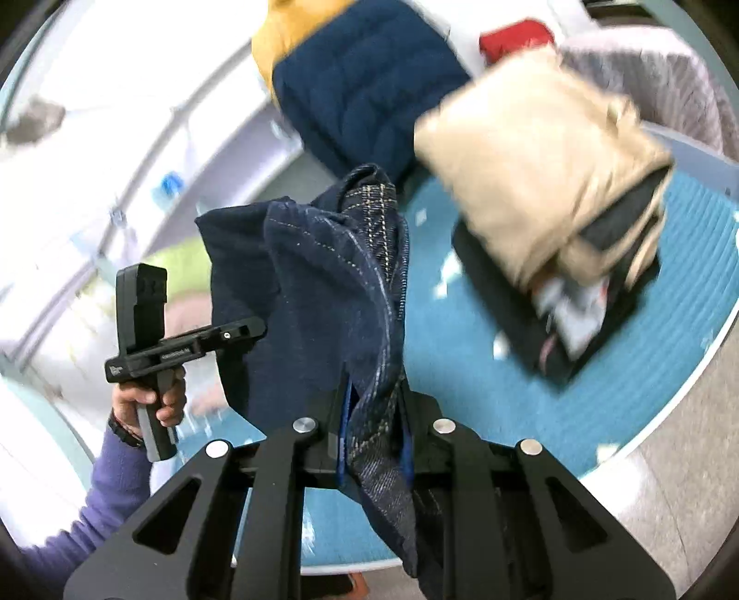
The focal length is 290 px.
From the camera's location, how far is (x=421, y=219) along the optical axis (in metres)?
0.841

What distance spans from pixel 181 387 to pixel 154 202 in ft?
4.124

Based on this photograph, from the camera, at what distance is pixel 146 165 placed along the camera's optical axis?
0.900m

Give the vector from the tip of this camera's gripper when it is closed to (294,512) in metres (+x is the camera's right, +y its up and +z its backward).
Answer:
(-0.018, -0.011, 0.079)

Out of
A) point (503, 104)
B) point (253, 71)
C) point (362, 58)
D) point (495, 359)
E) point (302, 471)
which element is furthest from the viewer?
point (253, 71)

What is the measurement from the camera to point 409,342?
0.565 metres

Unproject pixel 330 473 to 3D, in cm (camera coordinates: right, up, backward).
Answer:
(-1.0, -4.6, -6.6)

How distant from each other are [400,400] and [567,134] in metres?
0.319

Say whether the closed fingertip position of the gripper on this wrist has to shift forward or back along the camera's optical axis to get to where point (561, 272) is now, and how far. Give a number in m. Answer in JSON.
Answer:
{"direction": "forward", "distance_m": 0.120}

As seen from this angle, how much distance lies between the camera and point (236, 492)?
0.060 m

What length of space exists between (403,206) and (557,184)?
80.3 cm

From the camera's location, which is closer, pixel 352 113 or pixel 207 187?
pixel 352 113

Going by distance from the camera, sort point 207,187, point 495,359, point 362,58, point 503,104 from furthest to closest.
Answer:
point 207,187
point 362,58
point 495,359
point 503,104

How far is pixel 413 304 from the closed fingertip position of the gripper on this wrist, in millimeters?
509

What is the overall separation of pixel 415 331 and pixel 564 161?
16.82 inches

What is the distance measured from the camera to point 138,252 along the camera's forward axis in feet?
3.662

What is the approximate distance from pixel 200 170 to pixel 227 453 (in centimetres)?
119.8

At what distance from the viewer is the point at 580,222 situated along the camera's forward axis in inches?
8.11

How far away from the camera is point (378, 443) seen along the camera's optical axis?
0.093 metres

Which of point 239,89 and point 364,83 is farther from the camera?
point 239,89

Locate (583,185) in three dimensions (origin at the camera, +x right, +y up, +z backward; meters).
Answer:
(0.203, 0.112, -0.197)

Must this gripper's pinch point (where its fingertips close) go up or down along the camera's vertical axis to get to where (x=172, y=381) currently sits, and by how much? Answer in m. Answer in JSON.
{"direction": "down", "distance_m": 0.047}

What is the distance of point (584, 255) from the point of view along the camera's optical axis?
21.7 cm

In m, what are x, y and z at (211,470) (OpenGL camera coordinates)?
(-0.041, -0.044, -0.057)

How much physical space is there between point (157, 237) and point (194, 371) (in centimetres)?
71.0

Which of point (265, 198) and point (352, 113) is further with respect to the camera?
point (265, 198)

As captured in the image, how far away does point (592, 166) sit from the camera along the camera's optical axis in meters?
0.193
